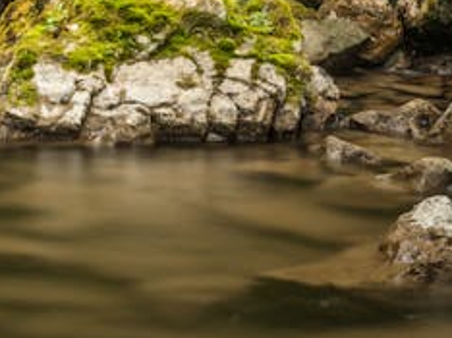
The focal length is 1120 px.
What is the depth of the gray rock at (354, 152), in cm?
577.7
